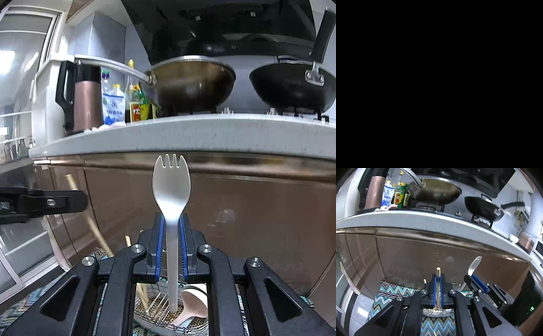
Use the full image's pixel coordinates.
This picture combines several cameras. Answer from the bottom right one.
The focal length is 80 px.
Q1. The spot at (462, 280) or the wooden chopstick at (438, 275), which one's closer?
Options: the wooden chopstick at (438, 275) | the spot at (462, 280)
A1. the wooden chopstick at (438, 275)

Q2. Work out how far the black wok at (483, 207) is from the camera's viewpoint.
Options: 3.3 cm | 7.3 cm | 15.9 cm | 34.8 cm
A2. 34.8 cm

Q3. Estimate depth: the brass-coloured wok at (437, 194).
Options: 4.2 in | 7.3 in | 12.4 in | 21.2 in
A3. 12.4 in

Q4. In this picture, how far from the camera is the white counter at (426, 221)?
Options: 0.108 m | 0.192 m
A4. 0.192 m

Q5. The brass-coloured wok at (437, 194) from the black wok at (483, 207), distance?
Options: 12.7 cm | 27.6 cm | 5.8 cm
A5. 27.6 cm

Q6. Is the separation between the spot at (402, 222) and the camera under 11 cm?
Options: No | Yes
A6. No

